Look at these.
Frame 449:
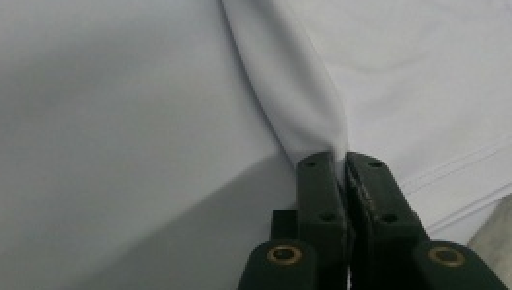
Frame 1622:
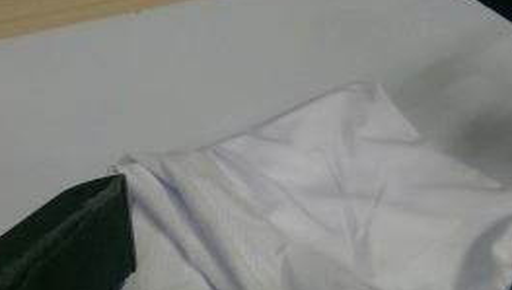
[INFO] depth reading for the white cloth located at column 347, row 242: 0.217 m.
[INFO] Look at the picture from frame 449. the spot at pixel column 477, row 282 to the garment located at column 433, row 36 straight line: 0.114 m.
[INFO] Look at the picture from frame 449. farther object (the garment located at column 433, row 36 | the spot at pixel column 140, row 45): The garment located at column 433, row 36.
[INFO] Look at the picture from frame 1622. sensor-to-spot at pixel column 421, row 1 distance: 0.453 m.
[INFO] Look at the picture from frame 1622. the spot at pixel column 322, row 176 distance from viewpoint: 0.245 m.
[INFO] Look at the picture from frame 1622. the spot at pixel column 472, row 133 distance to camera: 0.309 m.
